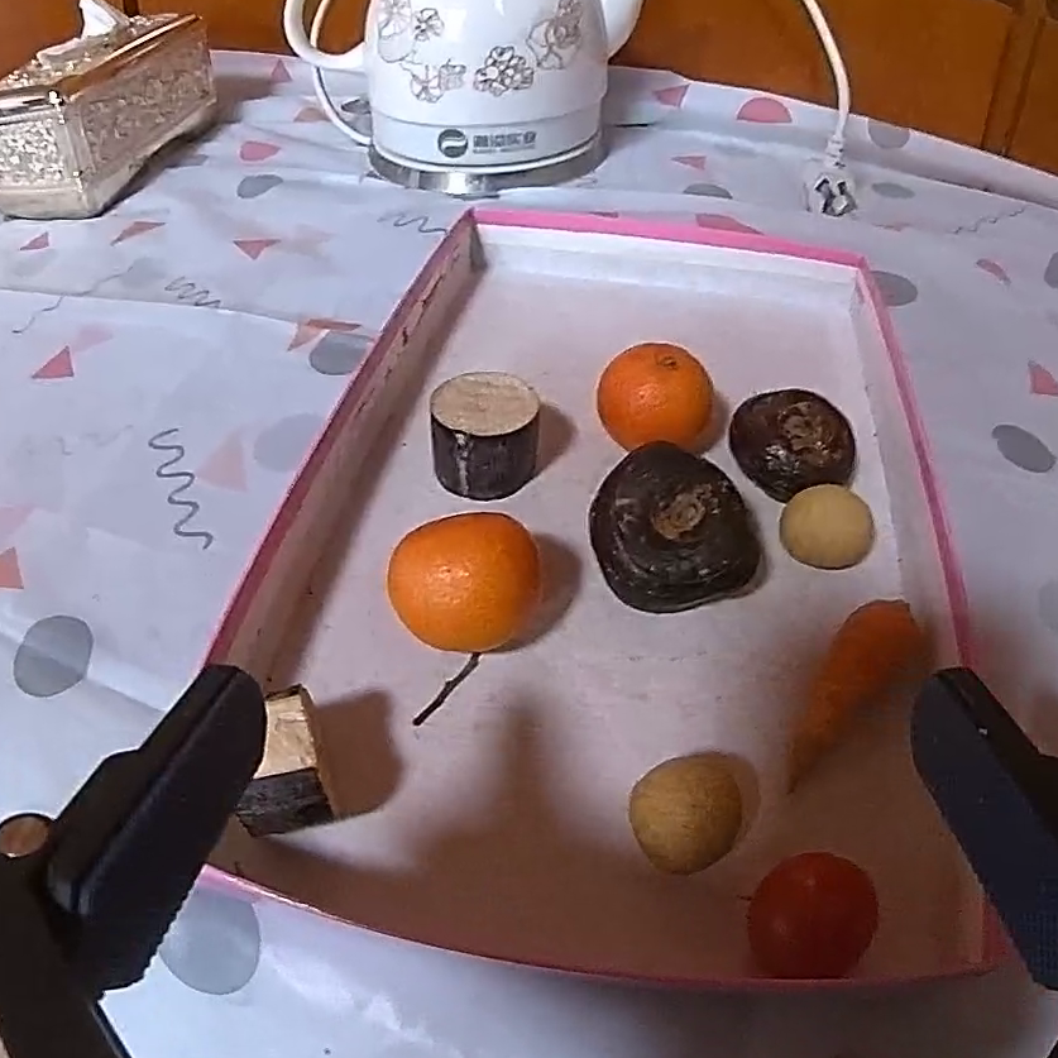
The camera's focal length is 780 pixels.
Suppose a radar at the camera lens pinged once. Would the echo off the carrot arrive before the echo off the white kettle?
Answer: Yes
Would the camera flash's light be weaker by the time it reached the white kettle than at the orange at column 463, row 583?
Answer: Yes
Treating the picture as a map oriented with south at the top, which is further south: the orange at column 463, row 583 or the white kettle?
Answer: The white kettle
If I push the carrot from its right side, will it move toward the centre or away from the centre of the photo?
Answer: Toward the centre
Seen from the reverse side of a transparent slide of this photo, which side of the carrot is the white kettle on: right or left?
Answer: Right
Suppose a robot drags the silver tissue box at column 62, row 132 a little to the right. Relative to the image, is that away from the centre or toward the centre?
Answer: Toward the centre
